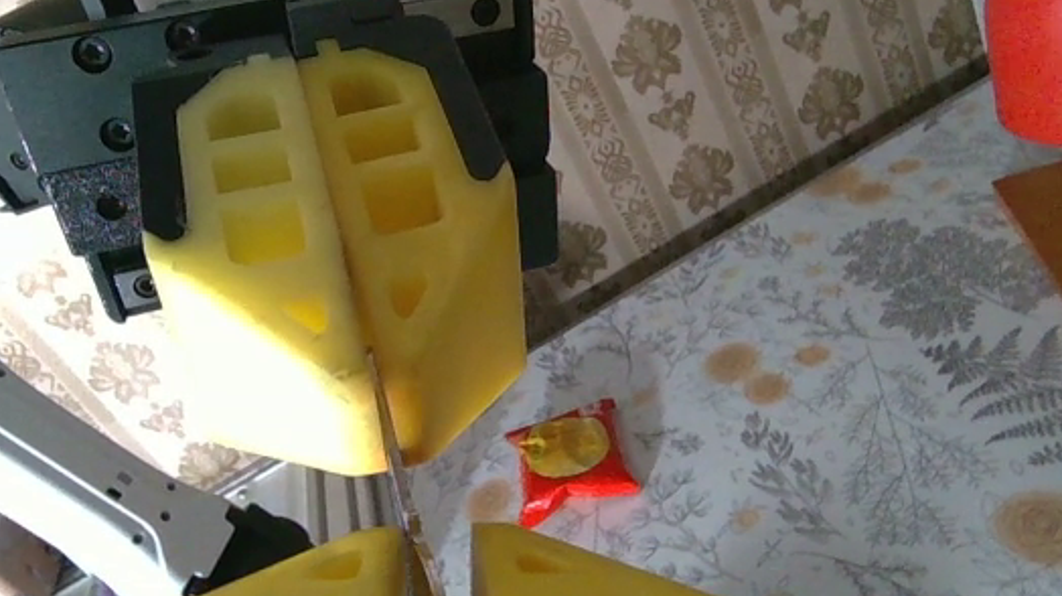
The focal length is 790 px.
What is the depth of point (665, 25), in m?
0.702
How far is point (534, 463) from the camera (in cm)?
54.6
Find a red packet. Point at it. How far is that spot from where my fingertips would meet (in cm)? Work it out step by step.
Where the fingertips would meet: at (437, 562), depth ≈ 9.3 cm
Red packet: at (572, 459), depth ≈ 53.7 cm
Ahead = object depth - fingertip depth = 53.7 - 9.3 = 44.4 cm
Right of the fingertips ≈ 9.7 cm
Down from the fingertips ≈ 9.9 cm
Straight-line distance = √(ahead² + right² + down²) = √(44.4² + 9.7² + 9.9²) = 46.5 cm
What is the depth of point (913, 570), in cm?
38.9
